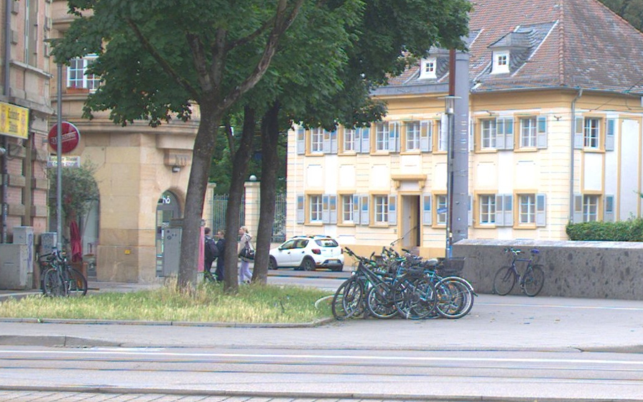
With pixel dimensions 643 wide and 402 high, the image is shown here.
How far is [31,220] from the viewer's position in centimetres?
4934

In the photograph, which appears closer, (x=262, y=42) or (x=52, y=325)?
(x=52, y=325)

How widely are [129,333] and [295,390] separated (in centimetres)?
963

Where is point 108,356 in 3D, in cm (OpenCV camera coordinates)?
(-218, 159, 2194)

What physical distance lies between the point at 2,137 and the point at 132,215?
15.6 metres

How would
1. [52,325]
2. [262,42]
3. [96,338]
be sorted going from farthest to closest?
[262,42]
[52,325]
[96,338]

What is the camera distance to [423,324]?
98.6 feet

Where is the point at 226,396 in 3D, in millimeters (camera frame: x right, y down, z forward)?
(-737, 1510, 16576)

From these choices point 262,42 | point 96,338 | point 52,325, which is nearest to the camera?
point 96,338

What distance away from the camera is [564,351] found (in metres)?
24.9

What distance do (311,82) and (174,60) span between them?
2.87 metres

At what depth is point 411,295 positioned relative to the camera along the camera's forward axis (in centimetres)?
3289

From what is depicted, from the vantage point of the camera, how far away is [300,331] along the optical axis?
90.4 ft

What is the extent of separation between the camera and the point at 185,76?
3713cm

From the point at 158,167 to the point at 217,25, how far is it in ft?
103

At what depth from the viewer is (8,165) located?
157ft

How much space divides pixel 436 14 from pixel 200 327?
15.5 m

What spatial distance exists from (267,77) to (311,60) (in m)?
2.70

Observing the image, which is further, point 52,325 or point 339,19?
point 339,19

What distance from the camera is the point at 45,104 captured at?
50.0m

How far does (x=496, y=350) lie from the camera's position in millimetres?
24848

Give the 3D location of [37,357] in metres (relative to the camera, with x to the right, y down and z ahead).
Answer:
(-2.88, 1.58, 21.73)
